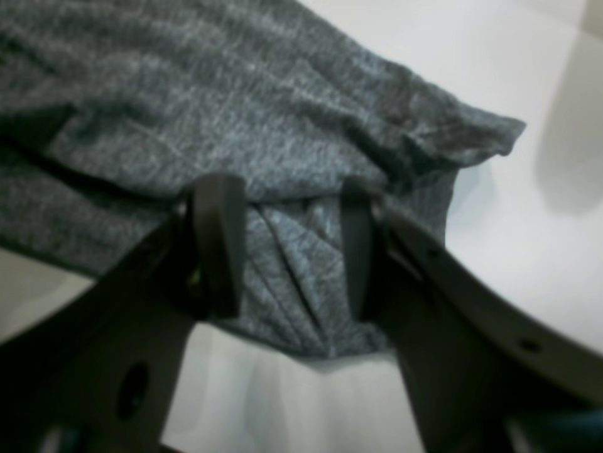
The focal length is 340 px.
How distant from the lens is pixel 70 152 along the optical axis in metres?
0.150

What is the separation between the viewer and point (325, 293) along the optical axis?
0.593 ft

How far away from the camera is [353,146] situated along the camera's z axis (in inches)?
7.77

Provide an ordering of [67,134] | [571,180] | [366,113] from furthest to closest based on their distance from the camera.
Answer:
1. [571,180]
2. [366,113]
3. [67,134]

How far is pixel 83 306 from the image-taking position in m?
0.062

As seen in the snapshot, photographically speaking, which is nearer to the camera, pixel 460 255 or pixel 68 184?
pixel 68 184

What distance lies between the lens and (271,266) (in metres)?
0.175

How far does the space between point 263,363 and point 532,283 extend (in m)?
0.193

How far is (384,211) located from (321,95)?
13.0 centimetres

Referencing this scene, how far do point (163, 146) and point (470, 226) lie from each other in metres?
0.193

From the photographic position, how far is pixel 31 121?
0.145 m

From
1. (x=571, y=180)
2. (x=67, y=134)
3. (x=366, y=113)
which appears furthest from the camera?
(x=571, y=180)

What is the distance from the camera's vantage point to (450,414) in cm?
6.7

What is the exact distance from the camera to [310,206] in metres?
0.189

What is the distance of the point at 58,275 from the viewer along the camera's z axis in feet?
0.494

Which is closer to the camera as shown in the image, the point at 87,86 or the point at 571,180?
the point at 87,86

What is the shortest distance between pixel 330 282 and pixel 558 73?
246mm

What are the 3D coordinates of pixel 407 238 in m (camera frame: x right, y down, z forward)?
(0.025, 0.003, 0.083)

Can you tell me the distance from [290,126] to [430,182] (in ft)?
0.286

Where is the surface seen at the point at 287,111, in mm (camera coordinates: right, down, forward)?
(-8, -64, 194)

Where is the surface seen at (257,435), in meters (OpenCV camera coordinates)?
(-0.023, 0.106, 0.174)

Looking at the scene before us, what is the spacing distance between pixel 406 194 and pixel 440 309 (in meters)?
0.147

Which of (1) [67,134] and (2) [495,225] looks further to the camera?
(2) [495,225]
